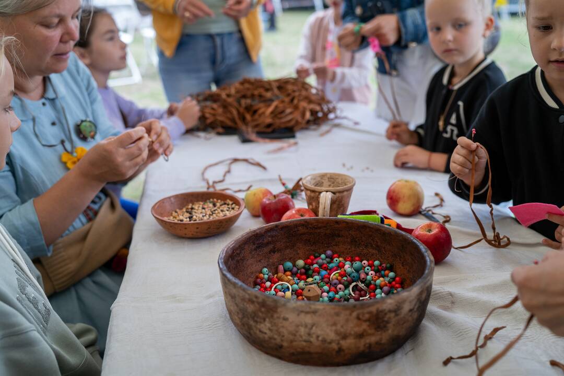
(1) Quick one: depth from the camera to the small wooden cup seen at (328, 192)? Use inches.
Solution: About 55.9 inches from the camera.
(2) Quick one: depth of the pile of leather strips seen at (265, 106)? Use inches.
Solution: About 88.9 inches from the camera.
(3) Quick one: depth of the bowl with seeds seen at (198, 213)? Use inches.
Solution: About 60.8 inches from the camera.
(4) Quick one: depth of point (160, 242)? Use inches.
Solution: About 58.3 inches from the camera.
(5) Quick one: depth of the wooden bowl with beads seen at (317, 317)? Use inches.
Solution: About 42.2 inches from the camera.
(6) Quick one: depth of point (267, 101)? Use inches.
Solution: About 89.8 inches from the camera.
